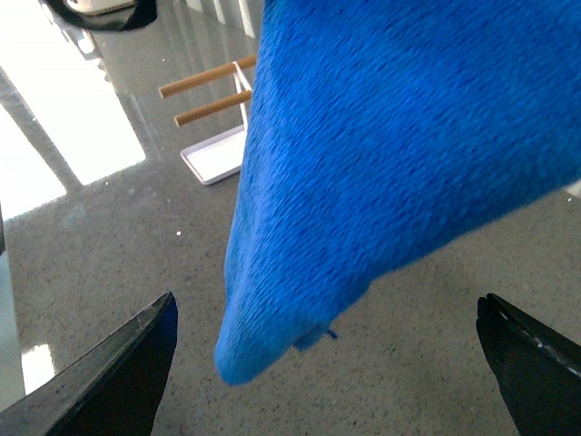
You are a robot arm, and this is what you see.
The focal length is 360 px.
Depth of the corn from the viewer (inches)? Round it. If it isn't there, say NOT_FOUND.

NOT_FOUND

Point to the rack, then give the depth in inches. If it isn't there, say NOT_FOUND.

212,150, 26 inches

